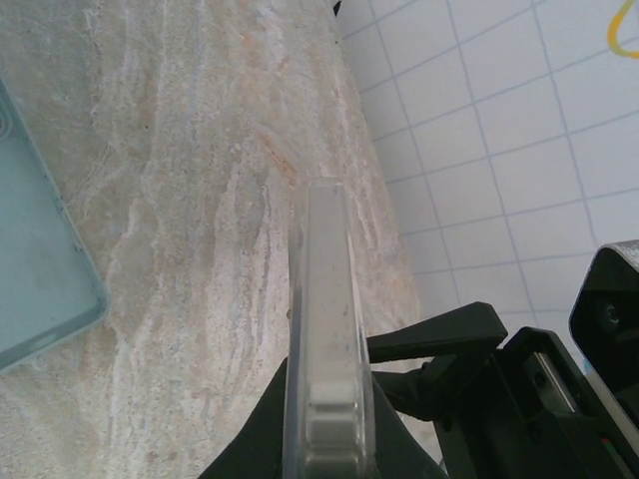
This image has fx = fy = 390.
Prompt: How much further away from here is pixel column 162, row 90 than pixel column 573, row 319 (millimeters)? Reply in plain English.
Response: Pixel column 162, row 90 is more remote from the camera than pixel column 573, row 319 by 148 mm.

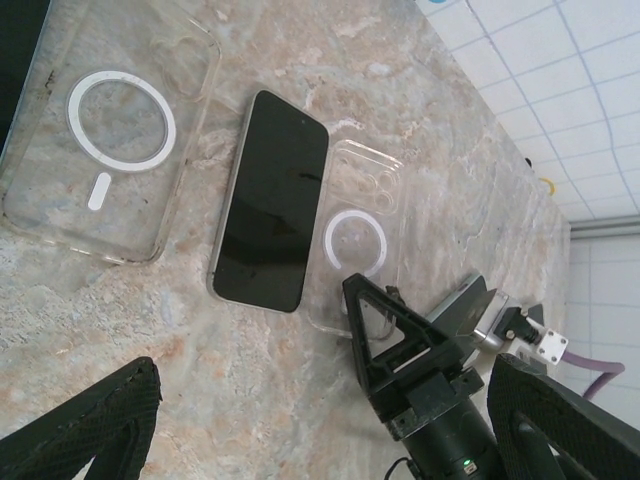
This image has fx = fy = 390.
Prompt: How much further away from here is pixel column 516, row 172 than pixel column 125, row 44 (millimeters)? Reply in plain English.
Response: Pixel column 516, row 172 is more remote from the camera than pixel column 125, row 44 by 383 mm.

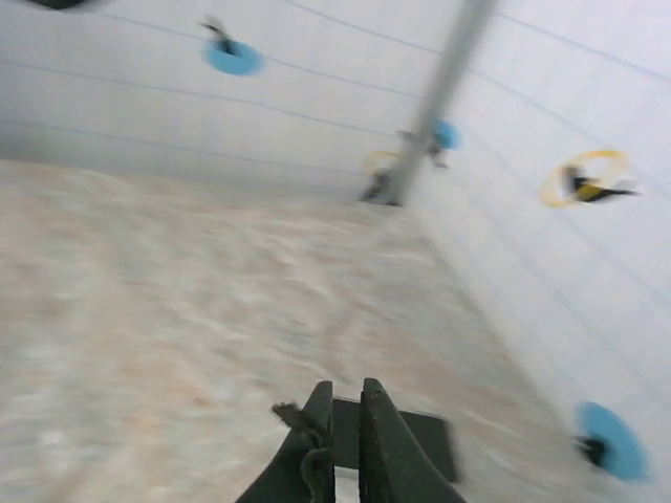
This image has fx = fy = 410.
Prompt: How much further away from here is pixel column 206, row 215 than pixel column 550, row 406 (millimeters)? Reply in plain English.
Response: Pixel column 206, row 215 is more remote from the camera than pixel column 550, row 406 by 85 mm.

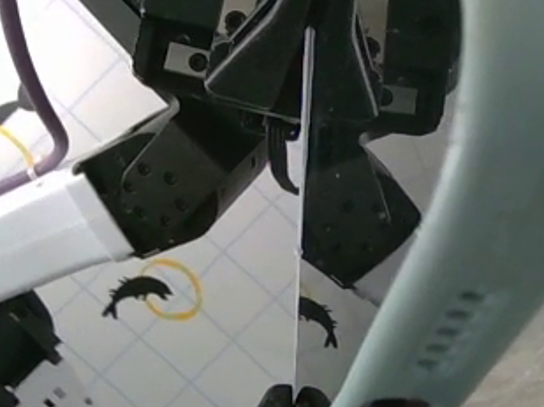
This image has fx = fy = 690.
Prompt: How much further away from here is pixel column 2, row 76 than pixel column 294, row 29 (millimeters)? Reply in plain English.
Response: Pixel column 2, row 76 is more remote from the camera than pixel column 294, row 29 by 630 mm.

